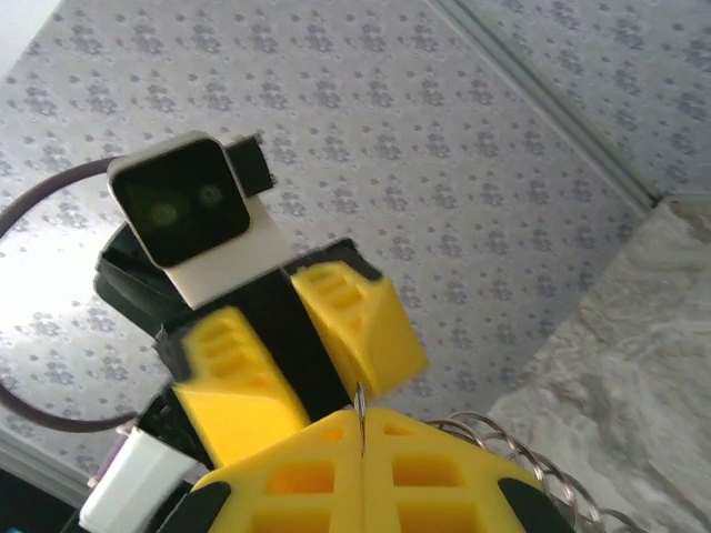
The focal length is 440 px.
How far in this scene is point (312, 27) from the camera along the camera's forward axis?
68.5cm

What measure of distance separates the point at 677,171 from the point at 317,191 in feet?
1.917

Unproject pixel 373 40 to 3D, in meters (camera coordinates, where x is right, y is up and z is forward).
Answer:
(0.027, 0.368, 0.701)

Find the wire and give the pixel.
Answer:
(361,402)

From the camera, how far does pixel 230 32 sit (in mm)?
670

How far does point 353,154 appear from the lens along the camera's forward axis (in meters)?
0.726

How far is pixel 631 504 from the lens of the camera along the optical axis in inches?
18.63

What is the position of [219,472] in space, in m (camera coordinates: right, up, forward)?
(-0.021, -0.032, 0.067)

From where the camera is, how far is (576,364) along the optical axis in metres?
0.665

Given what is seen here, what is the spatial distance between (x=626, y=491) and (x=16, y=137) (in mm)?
952

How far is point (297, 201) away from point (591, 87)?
495 millimetres

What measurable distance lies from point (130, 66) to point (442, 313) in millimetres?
652

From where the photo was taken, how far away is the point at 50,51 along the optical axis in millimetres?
640

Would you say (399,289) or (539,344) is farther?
(539,344)

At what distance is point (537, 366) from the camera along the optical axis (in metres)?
0.732

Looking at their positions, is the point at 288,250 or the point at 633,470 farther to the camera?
the point at 633,470

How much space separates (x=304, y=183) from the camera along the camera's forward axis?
28.43 inches

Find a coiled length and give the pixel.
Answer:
[523, 461]

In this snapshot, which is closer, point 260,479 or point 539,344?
point 260,479
